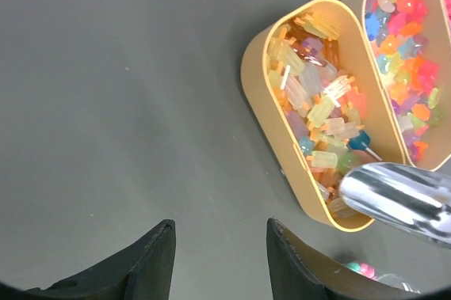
Should the end effector go left or right so it's aligned with the gummy tray at (353,46)? right
Is the target, the shiny metal scoop at (421,202), left or right of where the fingers are? right
Forward distance along the gripper's axis, fingertips to the gummy tray at (353,46)? 17.6 cm
